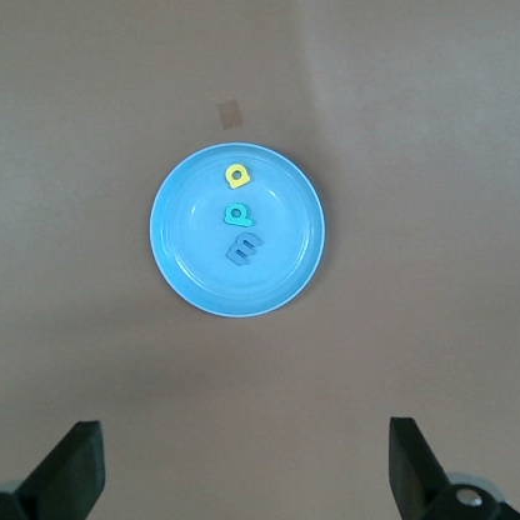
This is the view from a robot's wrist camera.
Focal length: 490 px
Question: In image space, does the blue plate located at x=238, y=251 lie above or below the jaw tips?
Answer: Above.

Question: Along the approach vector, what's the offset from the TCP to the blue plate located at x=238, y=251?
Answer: Roughly 40 centimeters.

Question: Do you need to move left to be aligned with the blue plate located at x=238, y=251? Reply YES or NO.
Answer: YES.

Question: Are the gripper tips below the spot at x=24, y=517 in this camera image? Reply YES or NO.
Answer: NO.

